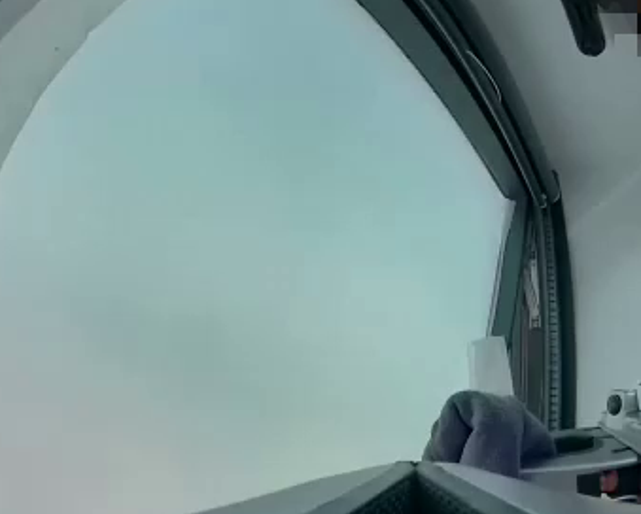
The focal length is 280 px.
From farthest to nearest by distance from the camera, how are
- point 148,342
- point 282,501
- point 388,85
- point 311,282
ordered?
point 388,85 > point 311,282 > point 148,342 > point 282,501

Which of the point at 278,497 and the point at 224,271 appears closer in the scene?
the point at 278,497

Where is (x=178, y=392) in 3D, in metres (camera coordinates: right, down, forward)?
(-0.129, 0.109, 0.232)

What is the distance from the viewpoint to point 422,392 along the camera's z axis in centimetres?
39.3

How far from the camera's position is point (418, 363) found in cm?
39.8

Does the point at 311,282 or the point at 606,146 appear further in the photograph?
the point at 606,146

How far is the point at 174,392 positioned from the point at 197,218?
5.80 inches

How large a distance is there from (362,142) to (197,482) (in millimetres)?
418

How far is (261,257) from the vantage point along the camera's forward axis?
28.5 centimetres

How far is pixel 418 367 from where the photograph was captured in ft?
1.30

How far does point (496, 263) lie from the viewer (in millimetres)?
547

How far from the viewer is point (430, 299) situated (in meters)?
0.43

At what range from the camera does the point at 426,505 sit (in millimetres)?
70

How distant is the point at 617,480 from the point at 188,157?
402 millimetres

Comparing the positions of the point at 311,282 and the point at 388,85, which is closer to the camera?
the point at 311,282

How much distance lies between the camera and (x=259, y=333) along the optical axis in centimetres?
27.8

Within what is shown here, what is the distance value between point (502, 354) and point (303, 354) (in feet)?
1.29

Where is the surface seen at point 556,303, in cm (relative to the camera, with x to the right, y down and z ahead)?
(44.7, 7.1, 41.9)

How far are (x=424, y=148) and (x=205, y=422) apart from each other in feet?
1.53

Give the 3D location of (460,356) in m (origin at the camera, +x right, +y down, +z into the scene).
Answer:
(0.249, 0.177, 0.451)

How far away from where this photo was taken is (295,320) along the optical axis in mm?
299

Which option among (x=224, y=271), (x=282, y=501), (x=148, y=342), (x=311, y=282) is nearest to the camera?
(x=282, y=501)

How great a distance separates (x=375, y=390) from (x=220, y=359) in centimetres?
20.5
